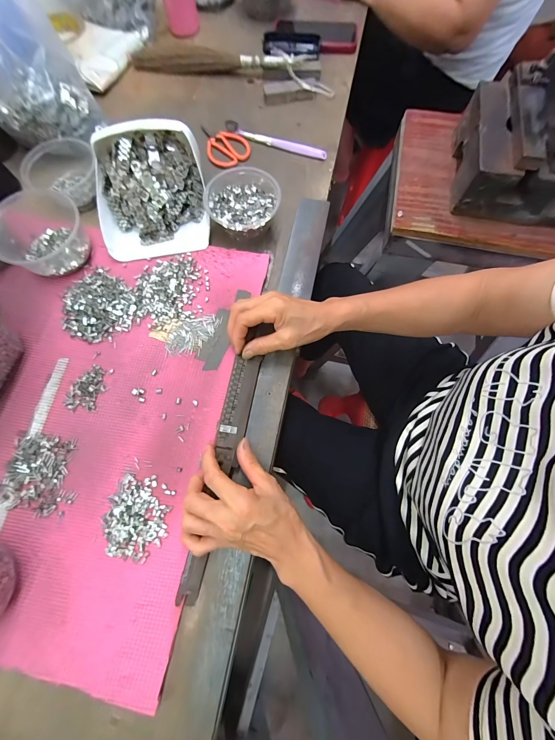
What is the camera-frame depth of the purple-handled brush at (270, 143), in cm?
48.6
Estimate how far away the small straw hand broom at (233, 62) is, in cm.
52.7
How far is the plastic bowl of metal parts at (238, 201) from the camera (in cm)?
41.4
